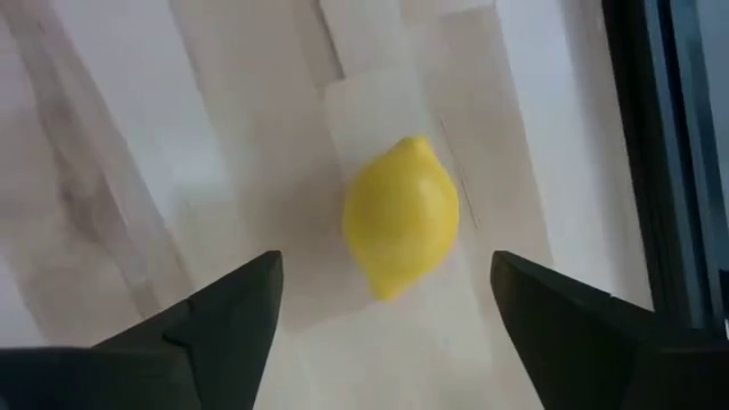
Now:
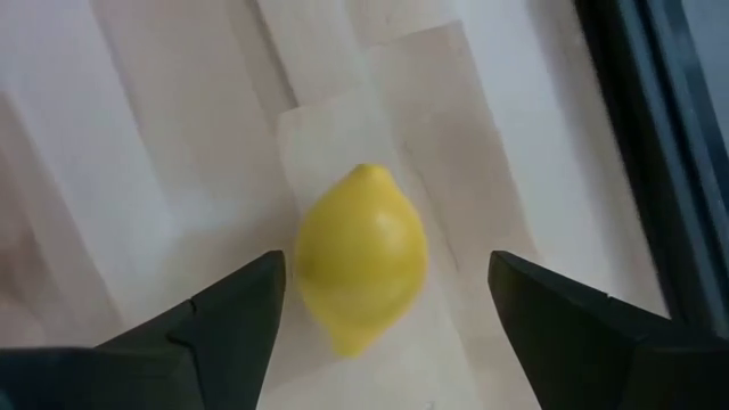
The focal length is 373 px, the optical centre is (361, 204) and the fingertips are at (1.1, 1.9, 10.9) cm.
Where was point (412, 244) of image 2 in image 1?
[448, 208]
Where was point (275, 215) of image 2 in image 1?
[320, 174]
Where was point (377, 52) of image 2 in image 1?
[419, 30]
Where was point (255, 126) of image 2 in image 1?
[305, 93]
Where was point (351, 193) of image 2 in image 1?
[397, 163]
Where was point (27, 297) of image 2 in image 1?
[102, 238]
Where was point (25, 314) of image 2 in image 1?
[101, 253]
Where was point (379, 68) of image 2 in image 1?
[420, 46]
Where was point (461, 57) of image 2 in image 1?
[493, 38]
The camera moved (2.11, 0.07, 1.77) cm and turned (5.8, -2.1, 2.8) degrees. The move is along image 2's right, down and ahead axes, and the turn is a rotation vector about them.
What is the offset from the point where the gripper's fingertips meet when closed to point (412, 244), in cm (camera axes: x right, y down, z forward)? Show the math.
In image 1: (448, 208)
Lens distortion: small
Without the rotation = (448, 208) rotated by (-5.8, 2.1, -2.8) degrees = (464, 241)
Shift in x = 464 - 412 = 52 px
Pixels from centre = 464 - 361 = 103 px
Depth = (focal length · move right - pixels from centre · move ahead) / shift = (373 · 2.11 - 103 · 1.77) / 52 = (787.03 - 182.31) / 52 = 604.72 / 52 = 11.6 cm
Right of the camera = (x - centre x) · depth / focal length = (412 - 361) · 11.6 / 373 = 1.6 cm
Down from the camera = (y - centre y) · depth / focal length = (244 - 204) · 11.6 / 373 = 1.2 cm
From the fingertips = (right, down, depth) - fingertips = (1.6, 1.2, 11.6) - (1.1, 1.9, 10.9) = (0.5, -0.7, 0.7) cm
If I closed now, would that point be between the fingertips? maybe
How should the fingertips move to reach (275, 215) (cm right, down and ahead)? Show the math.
In image 1: (320, 174)
Lens distortion: small
Without the rotation = (320, 174) rotated by (-5.8, 2.1, -2.8) degrees = (333, 214)
Shift in x = 333 - 275 = 58 px
Pixels from centre = 333 - 361 = -28 px
Depth = (focal length · move right - pixels from centre · move ahead) / shift = (373 · 2.11 - (-28) · 1.77) / 58 = (787.03 - (-49.56)) / 58 = 836.59 / 58 = 14.4 cm
Right of the camera = (x - centre x) · depth / focal length = (275 - 361) · 14.4 / 373 = -3.3 cm
Down from the camera = (y - centre y) · depth / focal length = (215 - 204) · 14.4 / 373 = 0.4 cm
From the fingertips = (right, down, depth) - fingertips = (-3.3, 0.4, 14.4) - (1.1, 1.9, 10.9) = (-4.4, -1.5, 3.5) cm
If I closed now, would that point be between the fingertips? no
